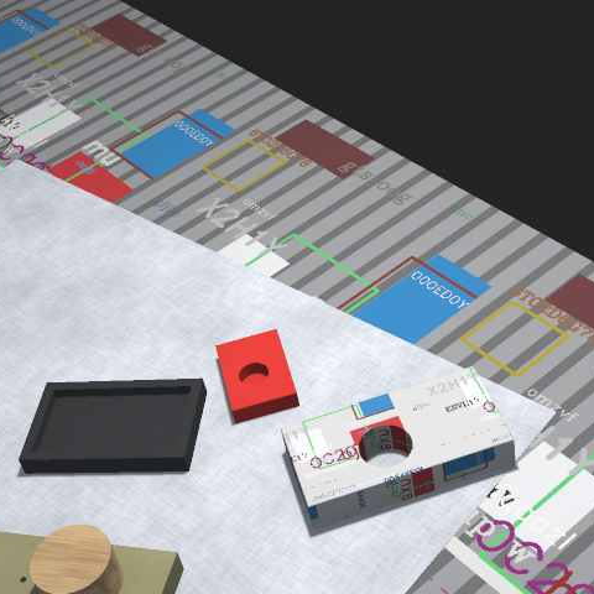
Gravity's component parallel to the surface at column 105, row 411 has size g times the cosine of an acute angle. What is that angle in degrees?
~90°
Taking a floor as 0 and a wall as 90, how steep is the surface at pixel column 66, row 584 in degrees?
~0°
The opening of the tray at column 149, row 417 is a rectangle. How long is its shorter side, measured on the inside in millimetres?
~58 millimeters
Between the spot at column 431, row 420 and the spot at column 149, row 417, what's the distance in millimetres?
~206 millimeters
